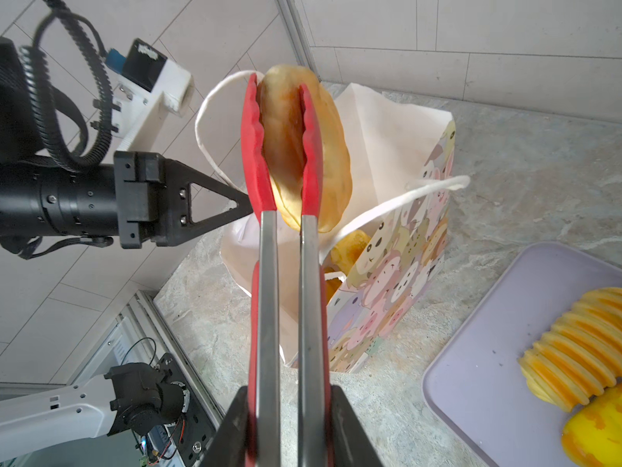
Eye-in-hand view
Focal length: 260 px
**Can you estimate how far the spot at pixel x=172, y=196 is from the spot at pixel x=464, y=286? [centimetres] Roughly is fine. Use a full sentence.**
From the spot at pixel x=464, y=286 to the spot at pixel x=172, y=196 it is 40 cm.

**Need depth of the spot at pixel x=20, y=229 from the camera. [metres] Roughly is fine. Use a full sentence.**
From the lens, the spot at pixel x=20, y=229 is about 0.18 m away.

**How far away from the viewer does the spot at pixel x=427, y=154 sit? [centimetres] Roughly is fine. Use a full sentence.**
Relative to the camera, the spot at pixel x=427, y=154 sits at a depth of 21 cm.

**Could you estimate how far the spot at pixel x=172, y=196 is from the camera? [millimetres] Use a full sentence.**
The spot at pixel x=172, y=196 is at a depth of 209 mm.

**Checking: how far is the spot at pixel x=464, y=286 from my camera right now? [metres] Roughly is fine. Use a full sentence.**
Relative to the camera, the spot at pixel x=464, y=286 sits at a depth of 0.40 m.

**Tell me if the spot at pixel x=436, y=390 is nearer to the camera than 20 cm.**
no

